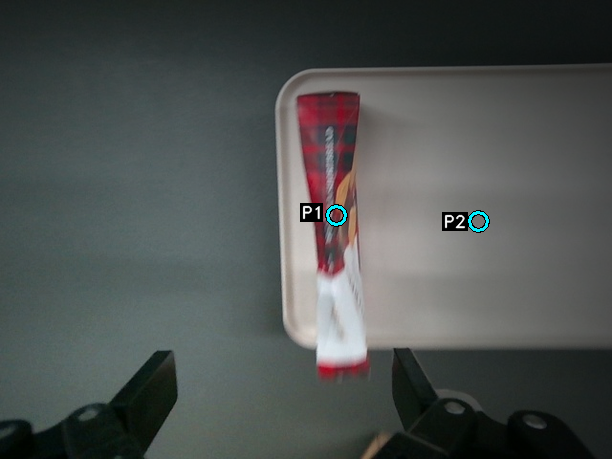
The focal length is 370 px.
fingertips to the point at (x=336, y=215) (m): 0.10
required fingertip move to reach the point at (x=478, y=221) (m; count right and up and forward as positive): 0.17, 0.03, 0.19
